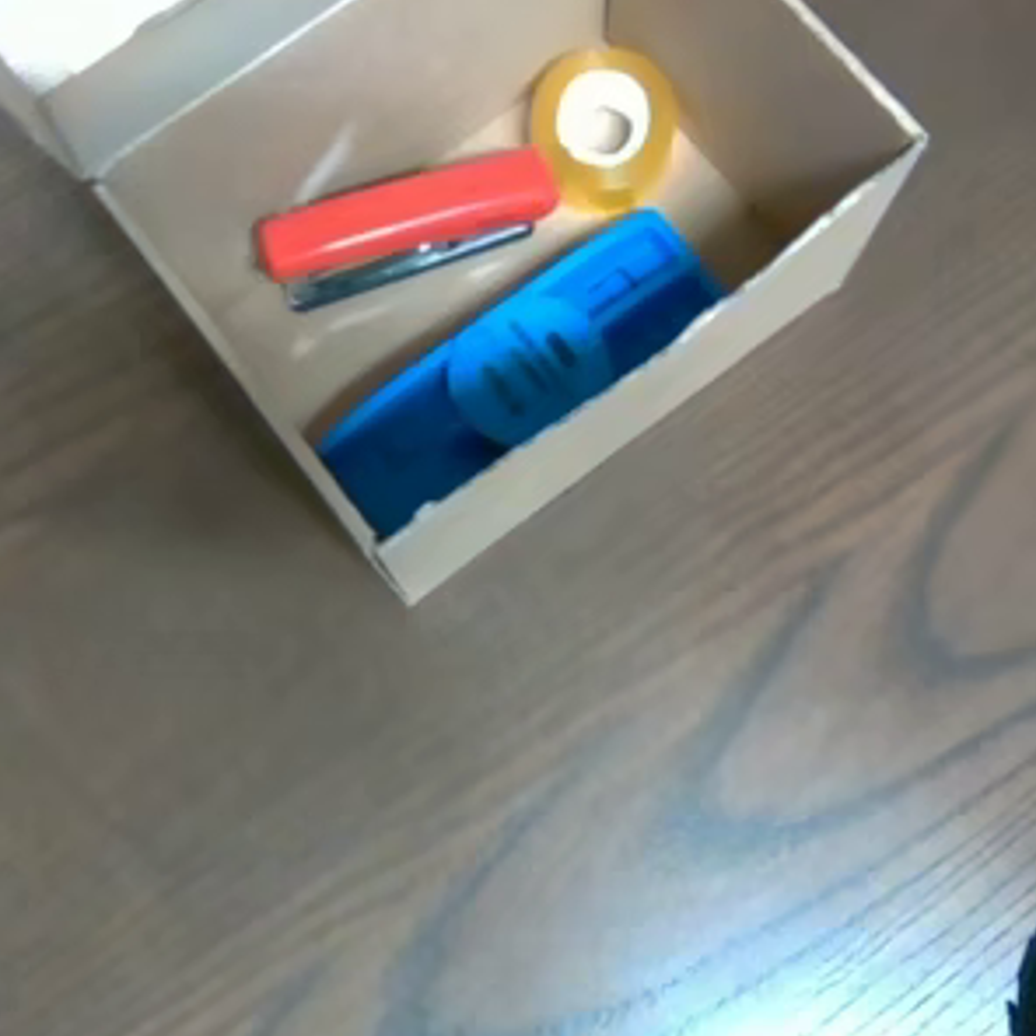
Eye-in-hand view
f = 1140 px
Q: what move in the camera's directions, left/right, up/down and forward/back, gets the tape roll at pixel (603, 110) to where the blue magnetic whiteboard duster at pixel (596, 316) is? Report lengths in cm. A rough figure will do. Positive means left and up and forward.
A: 1, -8, -3
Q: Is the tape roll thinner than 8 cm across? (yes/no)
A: yes
